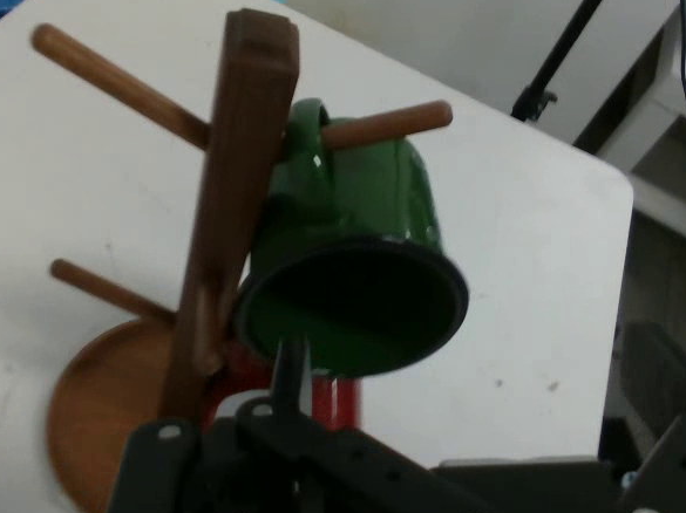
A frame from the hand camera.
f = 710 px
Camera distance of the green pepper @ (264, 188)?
I can't find the green pepper in this picture.

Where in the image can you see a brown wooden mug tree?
(245, 159)

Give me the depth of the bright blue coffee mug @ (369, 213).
This image doesn't seem to have a bright blue coffee mug in it.

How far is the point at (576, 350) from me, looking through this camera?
That's 57.8 cm.

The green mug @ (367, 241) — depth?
I'd say 23.7 cm.

